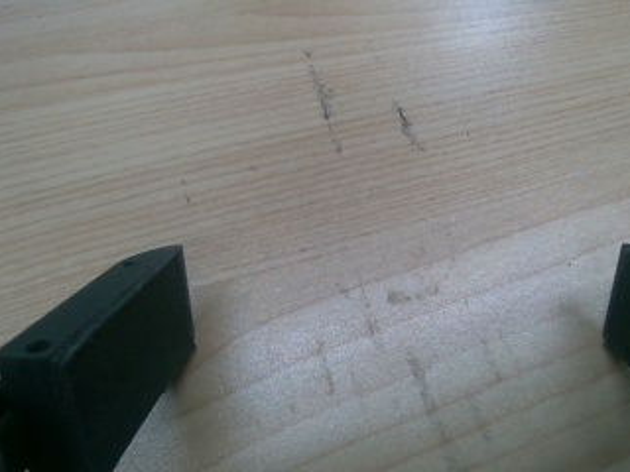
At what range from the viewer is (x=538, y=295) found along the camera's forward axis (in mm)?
97

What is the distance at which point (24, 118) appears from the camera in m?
0.134

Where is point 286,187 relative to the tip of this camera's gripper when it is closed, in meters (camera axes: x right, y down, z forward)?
(-0.028, -0.019, 0.005)

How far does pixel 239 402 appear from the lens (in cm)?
9.3

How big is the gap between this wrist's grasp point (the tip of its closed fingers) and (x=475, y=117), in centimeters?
5.0

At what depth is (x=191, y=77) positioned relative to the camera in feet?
0.447

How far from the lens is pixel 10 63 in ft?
0.474

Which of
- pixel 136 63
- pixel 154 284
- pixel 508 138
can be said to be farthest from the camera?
pixel 136 63

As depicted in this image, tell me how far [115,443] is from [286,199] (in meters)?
0.067

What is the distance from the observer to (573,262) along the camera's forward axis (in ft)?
0.326

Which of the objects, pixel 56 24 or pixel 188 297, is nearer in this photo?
pixel 188 297

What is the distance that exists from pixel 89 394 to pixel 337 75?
0.108 meters

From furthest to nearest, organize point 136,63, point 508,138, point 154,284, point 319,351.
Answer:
1. point 136,63
2. point 508,138
3. point 319,351
4. point 154,284

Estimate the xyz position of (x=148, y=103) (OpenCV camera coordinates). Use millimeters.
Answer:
(-50, -40, 133)

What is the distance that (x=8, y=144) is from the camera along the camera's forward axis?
0.130 m

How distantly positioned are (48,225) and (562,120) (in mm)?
145

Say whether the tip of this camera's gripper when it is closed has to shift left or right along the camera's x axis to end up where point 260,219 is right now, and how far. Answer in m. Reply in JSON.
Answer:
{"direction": "left", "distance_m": 0.034}

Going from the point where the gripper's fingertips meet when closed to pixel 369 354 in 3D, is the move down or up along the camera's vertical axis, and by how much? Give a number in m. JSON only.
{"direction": "down", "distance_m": 0.020}

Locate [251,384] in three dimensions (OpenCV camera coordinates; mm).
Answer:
(-14, 32, 94)

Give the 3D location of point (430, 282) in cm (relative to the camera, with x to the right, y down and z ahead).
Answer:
(2.8, 1.1, 10.1)

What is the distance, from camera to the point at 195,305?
104 mm

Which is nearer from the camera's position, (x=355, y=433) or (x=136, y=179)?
(x=355, y=433)

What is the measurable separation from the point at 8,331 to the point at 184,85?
0.081 meters

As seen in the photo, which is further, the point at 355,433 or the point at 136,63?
the point at 136,63

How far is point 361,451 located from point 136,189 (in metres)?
0.087

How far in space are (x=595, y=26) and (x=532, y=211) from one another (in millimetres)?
78

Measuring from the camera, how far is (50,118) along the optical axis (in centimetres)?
13.3
